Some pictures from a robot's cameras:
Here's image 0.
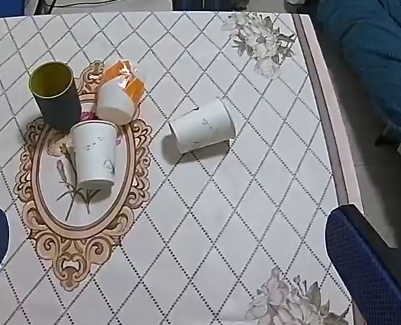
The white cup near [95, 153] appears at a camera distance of 54.8 centimeters.
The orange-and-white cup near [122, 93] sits 59.6 centimeters from the camera.
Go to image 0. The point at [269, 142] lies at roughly 65.3 centimeters from the camera.
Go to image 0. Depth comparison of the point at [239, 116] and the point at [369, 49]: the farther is the point at [369, 49].
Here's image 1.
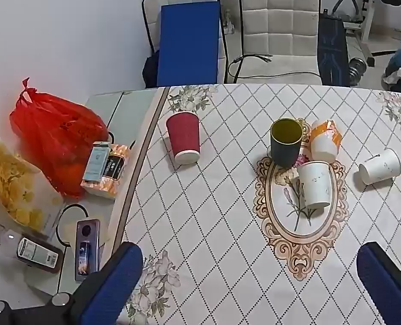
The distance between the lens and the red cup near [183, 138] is 63.9 centimeters.
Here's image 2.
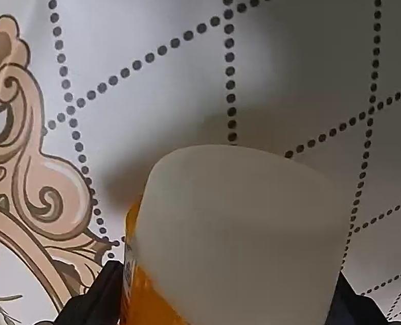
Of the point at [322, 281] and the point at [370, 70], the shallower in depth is the point at [322, 281].
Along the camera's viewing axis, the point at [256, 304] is 6.6 centimeters out.
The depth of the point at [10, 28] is 9.2 centimeters.
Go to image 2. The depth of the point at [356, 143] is 12.1 centimeters.
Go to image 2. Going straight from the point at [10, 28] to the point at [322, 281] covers 13.0 centimeters.
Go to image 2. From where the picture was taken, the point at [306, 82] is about 10.9 centimeters away.
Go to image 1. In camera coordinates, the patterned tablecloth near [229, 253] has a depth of 53.4 centimeters.
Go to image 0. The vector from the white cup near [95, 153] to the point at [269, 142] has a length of 29.2 centimeters.
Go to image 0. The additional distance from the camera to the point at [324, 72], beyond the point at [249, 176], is 11.9 centimeters.
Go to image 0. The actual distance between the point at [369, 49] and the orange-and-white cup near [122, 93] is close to 114.7 centimeters.
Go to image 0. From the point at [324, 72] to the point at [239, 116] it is 22.2 centimeters.
